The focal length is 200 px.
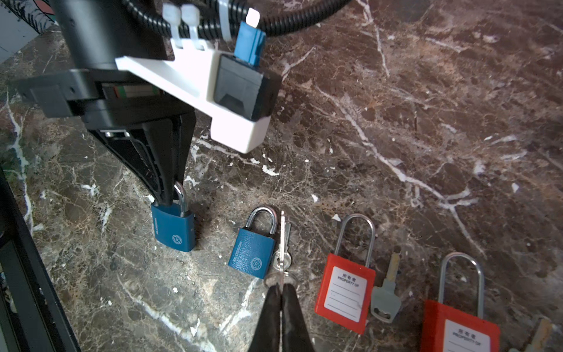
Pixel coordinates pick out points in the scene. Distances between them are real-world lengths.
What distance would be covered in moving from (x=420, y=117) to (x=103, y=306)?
1.263 ft

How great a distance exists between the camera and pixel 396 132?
0.217m

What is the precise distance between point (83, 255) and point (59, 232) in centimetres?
5.0

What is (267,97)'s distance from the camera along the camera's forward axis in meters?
0.110

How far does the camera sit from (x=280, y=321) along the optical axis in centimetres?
7.8

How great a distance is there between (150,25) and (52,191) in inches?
11.19

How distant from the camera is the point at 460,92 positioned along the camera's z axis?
22.1 cm

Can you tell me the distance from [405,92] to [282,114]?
0.146m

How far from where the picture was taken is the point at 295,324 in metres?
0.069

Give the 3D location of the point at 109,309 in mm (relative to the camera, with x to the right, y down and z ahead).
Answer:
(-173, 122, 202)

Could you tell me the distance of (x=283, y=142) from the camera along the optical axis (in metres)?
0.234

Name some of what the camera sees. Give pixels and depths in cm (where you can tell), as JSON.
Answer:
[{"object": "blue padlock", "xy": [174, 226], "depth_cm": 19.0}, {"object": "grey-headed key", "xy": [385, 298], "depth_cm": 16.9}, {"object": "larger red padlock", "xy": [459, 332], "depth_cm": 14.1}, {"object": "wire key ring", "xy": [276, 278]}]

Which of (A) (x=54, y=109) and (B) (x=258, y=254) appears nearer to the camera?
(A) (x=54, y=109)

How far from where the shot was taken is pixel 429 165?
0.201 m

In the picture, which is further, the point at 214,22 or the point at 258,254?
the point at 258,254

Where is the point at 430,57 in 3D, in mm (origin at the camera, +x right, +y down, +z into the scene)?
(184, -140, 242)

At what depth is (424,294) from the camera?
167 millimetres

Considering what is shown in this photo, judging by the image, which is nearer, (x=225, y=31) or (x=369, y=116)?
(x=225, y=31)
